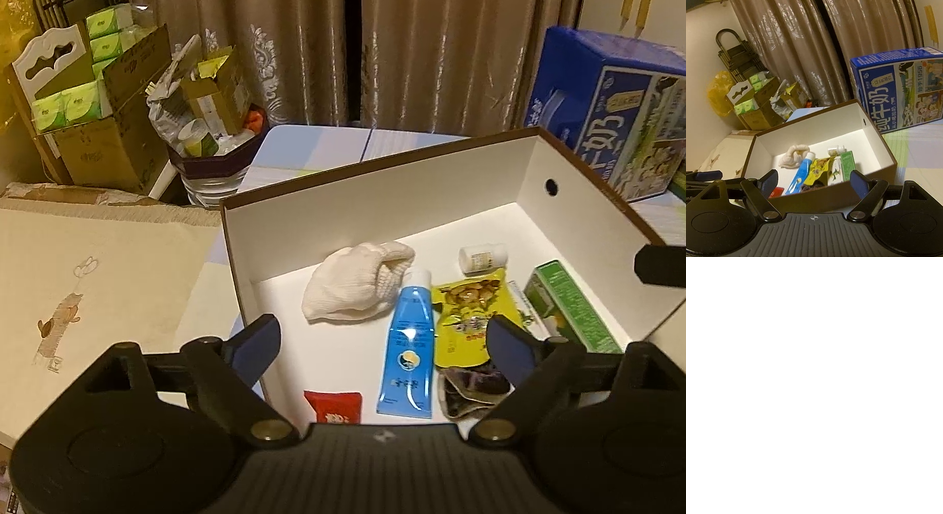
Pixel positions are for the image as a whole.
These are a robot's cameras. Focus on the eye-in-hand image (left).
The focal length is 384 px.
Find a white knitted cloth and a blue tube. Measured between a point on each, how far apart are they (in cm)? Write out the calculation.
White knitted cloth: pixel (358, 281), depth ≈ 32.1 cm
Blue tube: pixel (409, 348), depth ≈ 32.0 cm
Offset across the image ≈ 7.4 cm
Depth offset = 32.1 − 32.0 = 0.1 cm
Distance = √(offset across the image² + depth offset²) = √(7.4² + 0.1²) = 7.4 cm
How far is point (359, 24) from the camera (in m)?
1.290
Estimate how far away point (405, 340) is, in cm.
32.4
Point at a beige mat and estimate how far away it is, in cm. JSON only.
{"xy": [86, 291], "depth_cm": 65.0}
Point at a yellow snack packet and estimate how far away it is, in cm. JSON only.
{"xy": [465, 317], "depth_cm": 32.3}
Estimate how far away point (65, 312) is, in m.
0.602
